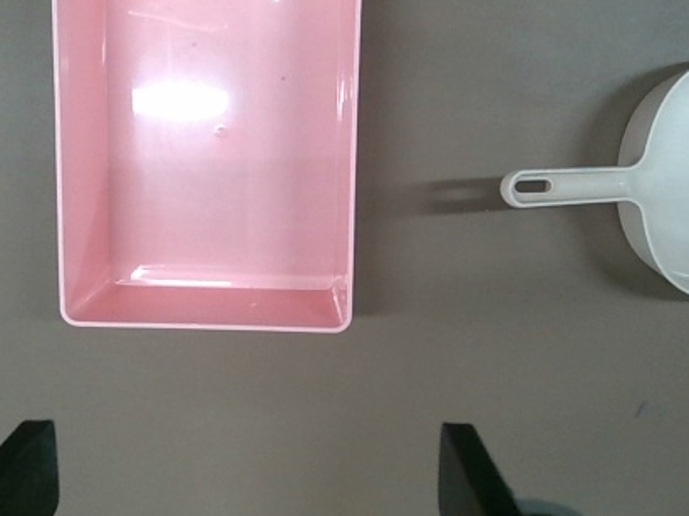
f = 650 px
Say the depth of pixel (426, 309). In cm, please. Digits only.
64.2

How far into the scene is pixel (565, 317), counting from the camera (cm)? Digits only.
65.2

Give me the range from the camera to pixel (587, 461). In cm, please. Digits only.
68.2

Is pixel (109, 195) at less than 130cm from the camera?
yep

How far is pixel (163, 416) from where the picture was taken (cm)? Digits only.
64.6

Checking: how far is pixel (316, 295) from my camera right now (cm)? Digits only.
61.4

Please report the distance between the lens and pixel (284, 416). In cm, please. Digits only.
65.4

